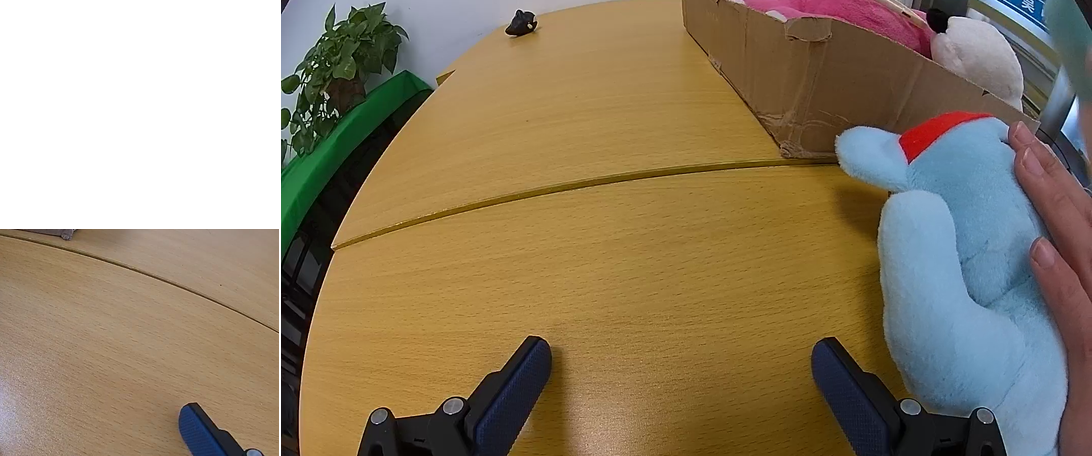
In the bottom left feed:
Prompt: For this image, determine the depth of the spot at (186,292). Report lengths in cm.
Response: 18.1 cm.

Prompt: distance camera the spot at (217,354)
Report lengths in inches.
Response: 6.0 in.

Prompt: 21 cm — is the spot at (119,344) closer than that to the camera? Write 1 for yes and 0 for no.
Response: 1

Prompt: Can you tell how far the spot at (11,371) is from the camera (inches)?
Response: 4.5 in.

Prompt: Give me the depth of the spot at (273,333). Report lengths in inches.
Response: 7.0 in.

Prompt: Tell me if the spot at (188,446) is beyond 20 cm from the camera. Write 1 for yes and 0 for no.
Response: 0

